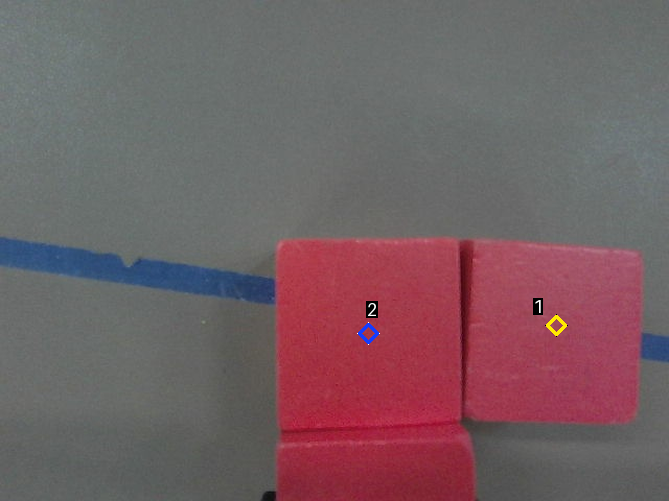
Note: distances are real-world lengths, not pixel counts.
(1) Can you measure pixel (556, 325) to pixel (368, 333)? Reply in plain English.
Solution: Best guess: 2.1 inches.
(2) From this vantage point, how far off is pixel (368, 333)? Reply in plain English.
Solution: Its depth is about 5.3 inches.
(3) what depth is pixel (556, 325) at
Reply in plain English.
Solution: Approximately 5.5 inches.
